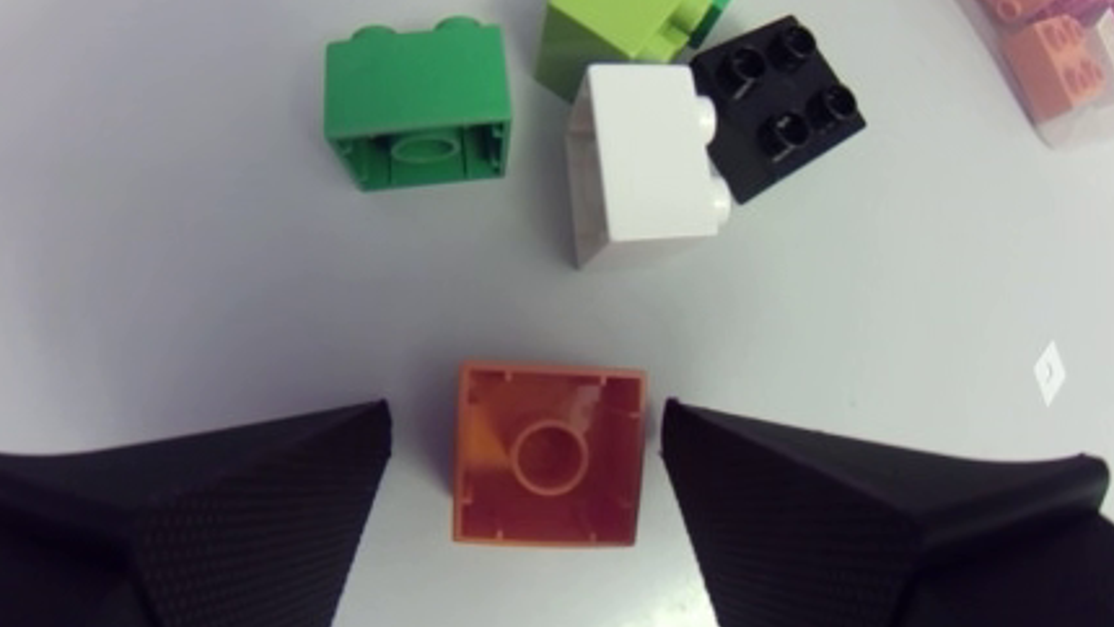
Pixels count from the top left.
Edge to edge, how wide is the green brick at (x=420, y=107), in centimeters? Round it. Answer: That'd be about 3 centimeters.
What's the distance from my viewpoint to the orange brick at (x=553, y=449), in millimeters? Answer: Somewhere near 100 millimeters.
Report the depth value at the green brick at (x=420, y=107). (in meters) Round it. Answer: It's about 0.09 meters away.
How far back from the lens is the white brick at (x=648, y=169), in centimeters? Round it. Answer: The camera is 10 centimeters from the white brick at (x=648, y=169).
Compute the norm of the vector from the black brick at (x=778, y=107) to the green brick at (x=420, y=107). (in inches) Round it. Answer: Straight line: 3 inches.
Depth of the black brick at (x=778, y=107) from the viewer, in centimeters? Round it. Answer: About 12 centimeters.
